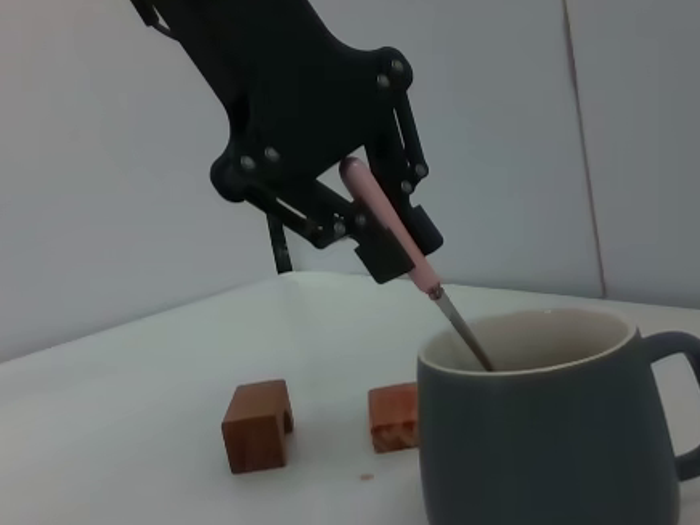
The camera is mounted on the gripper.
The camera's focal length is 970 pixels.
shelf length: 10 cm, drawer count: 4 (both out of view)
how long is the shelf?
the shelf is 10 cm long.
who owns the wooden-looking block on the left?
i can't tell who owns it from a photo.
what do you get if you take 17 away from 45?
45 minus 17 is 28.
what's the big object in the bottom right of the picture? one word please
mug
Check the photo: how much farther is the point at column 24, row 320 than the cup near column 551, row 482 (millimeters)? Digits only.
535
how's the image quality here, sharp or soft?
a bit soft and grainy
